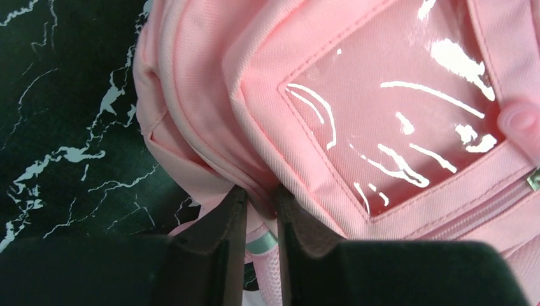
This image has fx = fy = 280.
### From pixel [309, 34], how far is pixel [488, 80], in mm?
Around 125 mm.

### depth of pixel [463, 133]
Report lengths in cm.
Pixel [463, 133] sits about 17.5 cm away.

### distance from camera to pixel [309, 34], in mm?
I'd estimate 133 mm.

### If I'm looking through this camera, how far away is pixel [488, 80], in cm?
Around 17.0 cm.

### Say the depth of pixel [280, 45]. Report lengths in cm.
About 12.7 cm from the camera.

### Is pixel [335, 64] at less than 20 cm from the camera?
yes

